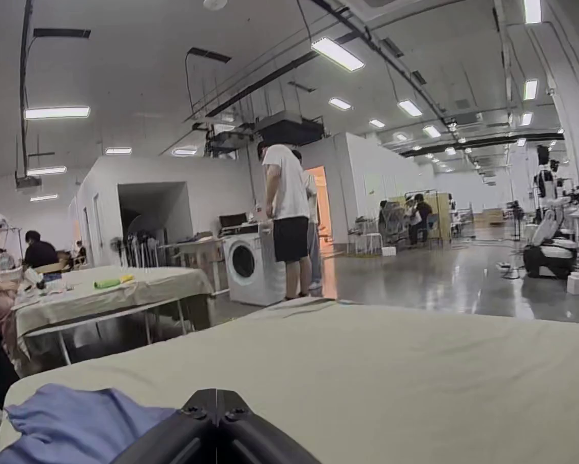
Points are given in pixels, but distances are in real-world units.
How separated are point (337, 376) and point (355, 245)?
21.214 feet

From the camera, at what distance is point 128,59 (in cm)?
507.8

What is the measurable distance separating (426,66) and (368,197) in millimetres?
4209

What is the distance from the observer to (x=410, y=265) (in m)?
4.651

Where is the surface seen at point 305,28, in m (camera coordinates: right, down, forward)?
(0.611, -4.499, 5.546)

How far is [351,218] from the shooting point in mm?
7478

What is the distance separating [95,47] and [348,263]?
663.4 cm

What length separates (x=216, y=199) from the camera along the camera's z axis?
769.5 centimetres

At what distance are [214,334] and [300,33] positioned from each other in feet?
22.669

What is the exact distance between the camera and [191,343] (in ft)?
2.522

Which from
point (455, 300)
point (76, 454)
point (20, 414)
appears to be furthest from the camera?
point (455, 300)

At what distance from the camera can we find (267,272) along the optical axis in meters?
2.793

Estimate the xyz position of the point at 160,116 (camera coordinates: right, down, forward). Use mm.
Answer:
(-3529, -3476, 7443)

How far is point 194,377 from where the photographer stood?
21.52 inches

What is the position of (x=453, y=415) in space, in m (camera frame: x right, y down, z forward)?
(0.280, 0.267, 0.359)

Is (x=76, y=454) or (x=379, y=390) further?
(x=379, y=390)

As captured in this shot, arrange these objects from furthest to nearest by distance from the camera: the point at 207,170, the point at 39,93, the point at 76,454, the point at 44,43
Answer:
1. the point at 207,170
2. the point at 39,93
3. the point at 44,43
4. the point at 76,454

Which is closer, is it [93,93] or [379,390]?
[379,390]

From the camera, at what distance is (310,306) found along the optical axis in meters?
1.094

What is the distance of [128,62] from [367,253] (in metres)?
6.859

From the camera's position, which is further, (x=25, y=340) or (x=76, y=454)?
(x=25, y=340)

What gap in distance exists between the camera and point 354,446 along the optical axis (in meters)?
0.323

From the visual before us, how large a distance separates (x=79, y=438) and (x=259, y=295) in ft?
8.479
